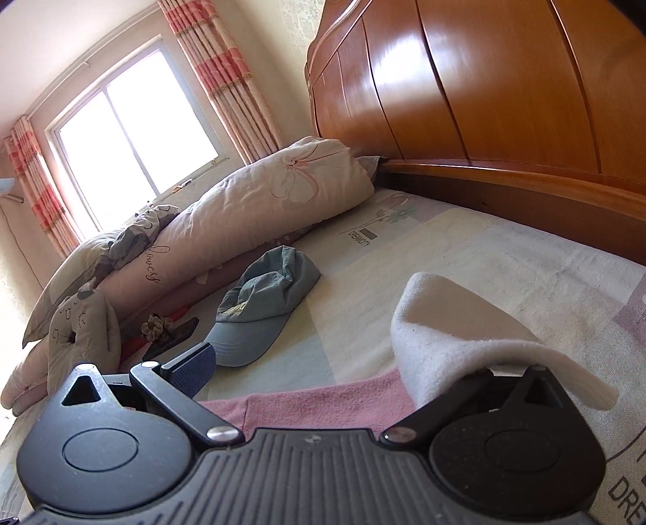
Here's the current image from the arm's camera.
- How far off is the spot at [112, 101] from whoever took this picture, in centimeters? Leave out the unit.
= 190.5
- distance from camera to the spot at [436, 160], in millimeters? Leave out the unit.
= 518
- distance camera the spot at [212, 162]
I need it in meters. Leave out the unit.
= 2.244
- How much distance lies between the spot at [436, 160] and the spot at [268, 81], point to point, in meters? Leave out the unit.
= 2.079
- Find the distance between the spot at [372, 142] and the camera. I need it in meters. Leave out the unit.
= 0.794
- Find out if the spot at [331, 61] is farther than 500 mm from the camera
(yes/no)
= yes
